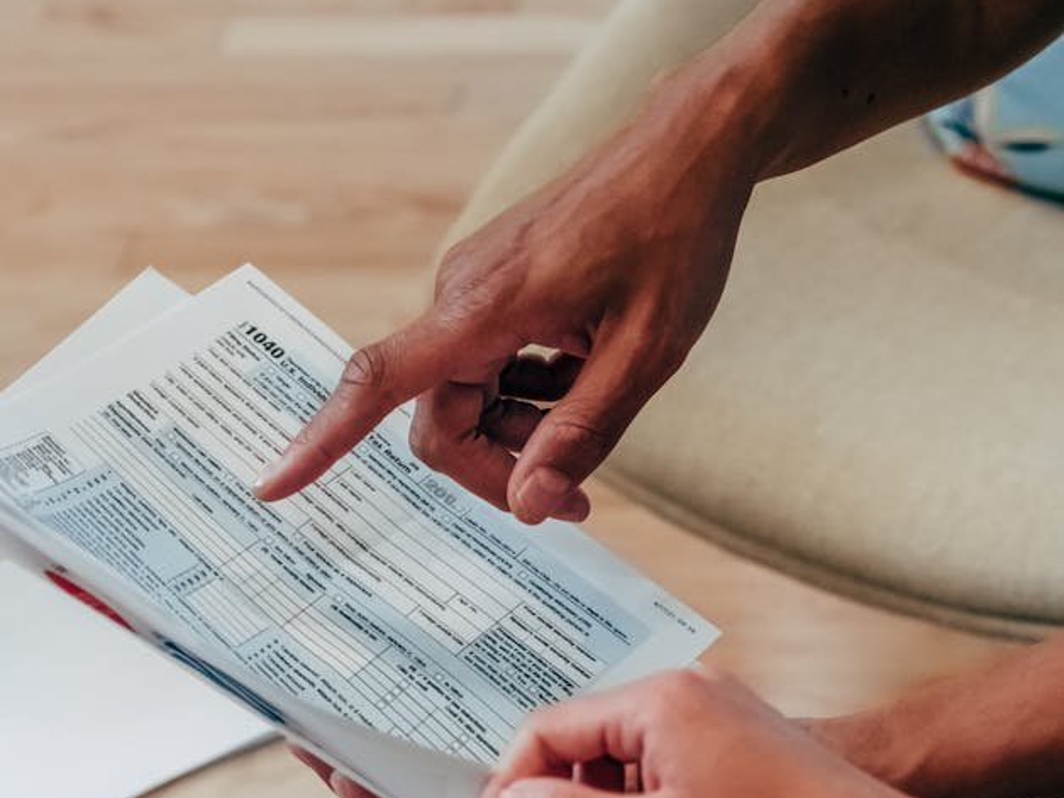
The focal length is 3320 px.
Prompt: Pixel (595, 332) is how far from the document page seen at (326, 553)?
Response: 0.4 ft

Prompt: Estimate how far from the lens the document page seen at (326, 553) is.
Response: 3.6 ft

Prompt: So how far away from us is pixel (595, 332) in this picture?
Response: 3.7 ft

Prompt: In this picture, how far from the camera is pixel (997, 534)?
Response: 4.0 ft

